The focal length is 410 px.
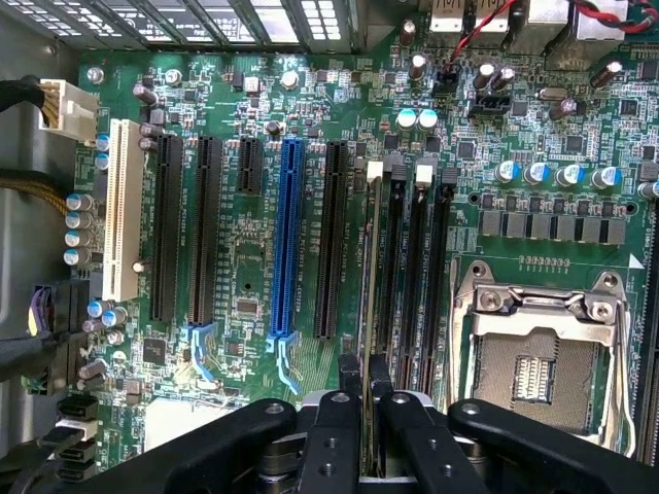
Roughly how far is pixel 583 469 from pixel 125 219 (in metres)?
0.19

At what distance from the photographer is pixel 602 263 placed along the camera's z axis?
0.18 meters

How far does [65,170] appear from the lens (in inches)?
8.04

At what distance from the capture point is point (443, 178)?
167 millimetres

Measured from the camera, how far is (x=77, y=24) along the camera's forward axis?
0.18 m

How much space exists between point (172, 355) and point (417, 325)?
122 millimetres

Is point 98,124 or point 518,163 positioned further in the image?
point 98,124

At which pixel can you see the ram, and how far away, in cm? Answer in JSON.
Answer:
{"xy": [368, 268], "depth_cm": 18.7}

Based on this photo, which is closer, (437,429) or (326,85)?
(437,429)

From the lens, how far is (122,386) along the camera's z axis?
207mm

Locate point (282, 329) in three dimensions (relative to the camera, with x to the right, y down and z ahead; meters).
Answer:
(-0.021, 0.036, 0.186)

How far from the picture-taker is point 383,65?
18.5cm

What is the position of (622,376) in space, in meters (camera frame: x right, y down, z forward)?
(0.127, 0.054, 0.174)

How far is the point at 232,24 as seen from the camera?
17.1 centimetres

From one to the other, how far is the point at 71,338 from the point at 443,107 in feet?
0.68

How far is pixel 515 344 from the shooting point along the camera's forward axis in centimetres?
18.0

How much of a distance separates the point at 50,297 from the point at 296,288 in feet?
0.37
